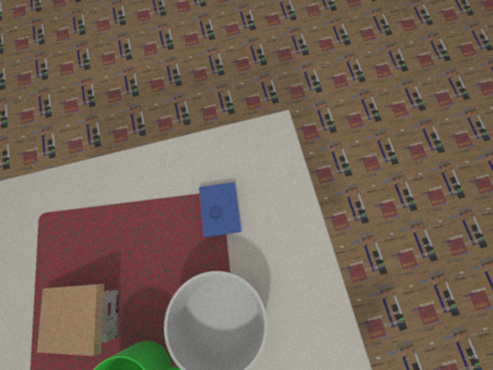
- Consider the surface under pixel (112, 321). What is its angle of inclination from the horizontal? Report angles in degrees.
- 90°
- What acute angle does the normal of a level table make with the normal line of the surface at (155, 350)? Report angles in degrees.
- 89°
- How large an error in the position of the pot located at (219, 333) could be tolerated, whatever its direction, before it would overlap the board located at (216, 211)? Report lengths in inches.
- 2.7 inches
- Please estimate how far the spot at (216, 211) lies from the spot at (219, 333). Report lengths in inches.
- 8.0 inches
